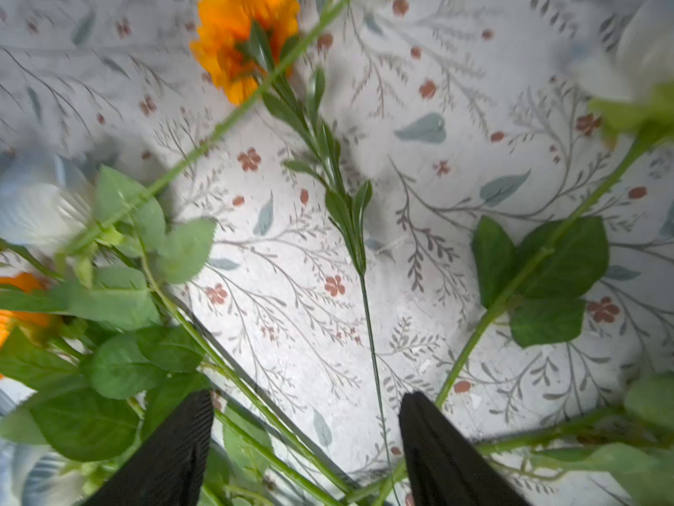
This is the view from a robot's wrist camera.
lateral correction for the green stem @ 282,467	left
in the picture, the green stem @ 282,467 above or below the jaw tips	below
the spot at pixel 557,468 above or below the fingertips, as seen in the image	below
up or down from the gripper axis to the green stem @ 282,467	down
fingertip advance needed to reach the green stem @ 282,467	2.3 inches
